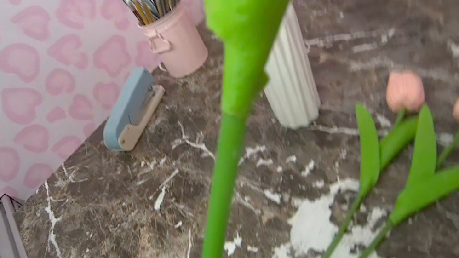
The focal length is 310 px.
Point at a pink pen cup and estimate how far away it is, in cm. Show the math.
Position in the image: (172, 33)
Edges: (161, 17), (192, 72)
Size in pixels = sqrt((192 - 161)^2 + (72 - 17)^2) = 63 px
Physical size ≈ 11.2 cm
Depth = focal length * physical size / size in pixels = 310 * 11.2 / 63 = 55.1 cm
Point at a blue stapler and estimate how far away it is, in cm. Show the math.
Position in the image: (135, 106)
Edges: (112, 149), (151, 75)
Size in pixels = sqrt((151 - 112)^2 + (149 - 75)^2) = 84 px
Physical size ≈ 14.7 cm
Depth = focal length * physical size / size in pixels = 310 * 14.7 / 84 = 54.2 cm
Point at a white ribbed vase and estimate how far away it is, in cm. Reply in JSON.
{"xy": [292, 93], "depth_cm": 35.8}
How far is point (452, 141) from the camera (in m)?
0.302
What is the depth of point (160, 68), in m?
0.672
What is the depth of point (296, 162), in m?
0.366
